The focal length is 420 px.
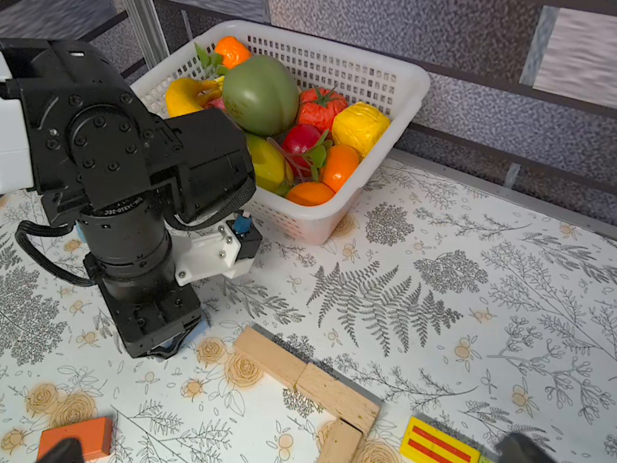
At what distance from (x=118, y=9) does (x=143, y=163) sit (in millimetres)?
626

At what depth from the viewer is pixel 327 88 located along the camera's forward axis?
0.597m

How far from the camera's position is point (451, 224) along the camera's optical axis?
1.654 feet

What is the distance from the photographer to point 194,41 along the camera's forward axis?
0.607 meters

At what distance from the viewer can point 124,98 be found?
22.4 cm

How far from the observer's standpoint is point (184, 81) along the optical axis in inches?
22.18

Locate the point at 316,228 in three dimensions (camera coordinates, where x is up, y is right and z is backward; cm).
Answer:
(0.3, 0.7, -42.4)

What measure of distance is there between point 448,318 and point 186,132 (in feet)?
1.008

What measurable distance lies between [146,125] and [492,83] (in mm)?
402

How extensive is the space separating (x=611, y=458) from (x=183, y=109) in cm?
51.6

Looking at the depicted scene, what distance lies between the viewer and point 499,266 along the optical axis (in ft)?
1.525

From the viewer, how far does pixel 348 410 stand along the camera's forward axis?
371mm

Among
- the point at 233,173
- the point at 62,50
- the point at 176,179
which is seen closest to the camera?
the point at 62,50

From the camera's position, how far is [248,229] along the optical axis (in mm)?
415

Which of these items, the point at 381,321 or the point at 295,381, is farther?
the point at 381,321

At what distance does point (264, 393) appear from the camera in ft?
1.310

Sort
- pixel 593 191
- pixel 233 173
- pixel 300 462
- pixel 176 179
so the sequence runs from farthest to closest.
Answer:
pixel 593 191
pixel 300 462
pixel 233 173
pixel 176 179

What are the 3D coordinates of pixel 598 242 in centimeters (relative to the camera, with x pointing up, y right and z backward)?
(-1.0, 31.5, -47.5)

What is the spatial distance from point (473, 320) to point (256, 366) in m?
0.220

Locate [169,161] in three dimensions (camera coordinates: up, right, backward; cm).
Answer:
(4.3, -9.2, -27.0)

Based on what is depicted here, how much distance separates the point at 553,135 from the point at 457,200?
0.120m

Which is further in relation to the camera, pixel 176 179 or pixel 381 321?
pixel 381 321

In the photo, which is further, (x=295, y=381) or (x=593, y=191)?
(x=593, y=191)
